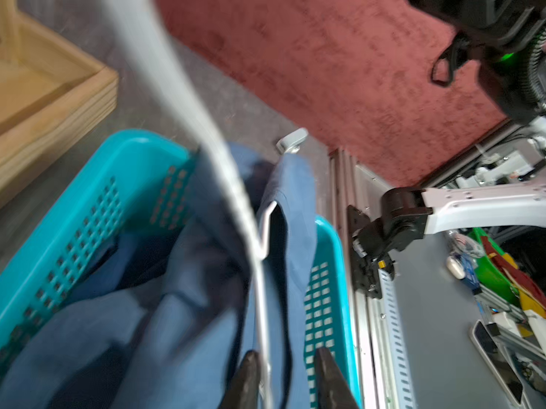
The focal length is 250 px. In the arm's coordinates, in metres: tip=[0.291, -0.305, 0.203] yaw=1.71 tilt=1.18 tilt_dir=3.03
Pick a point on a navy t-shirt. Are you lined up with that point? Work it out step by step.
Navy t-shirt: at (142, 261)
Where the gripper would land if lowered straight down: (223, 380)
Gap right in the image: about -0.061 m
Gap up in the image: about 0.089 m
Image right, in the arm's axes = (cos(yaw), sin(yaw)) = (cos(1.71), sin(1.71)) = (-0.139, 0.990)
Image up, in the arm's axes = (-sin(yaw), cos(yaw)) = (-0.990, -0.139)
Move = gap right * image right + gap up * image up = -0.061 * (-0.139, 0.990) + 0.089 * (-0.990, -0.139) = (-0.080, -0.073) m
Goal = tip + move = (0.291, -0.305) + (-0.080, -0.073) = (0.211, -0.378) m
Length of the move = sqrt((-0.080)^2 + (-0.073)^2) = 0.108 m
Lined up (within 0.02 m)? 0.108 >= 0.02, so no
